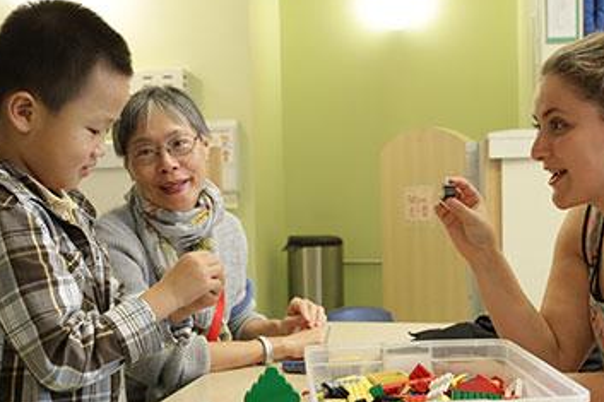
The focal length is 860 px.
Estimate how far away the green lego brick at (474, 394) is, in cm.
114.3
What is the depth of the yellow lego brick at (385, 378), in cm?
131.4
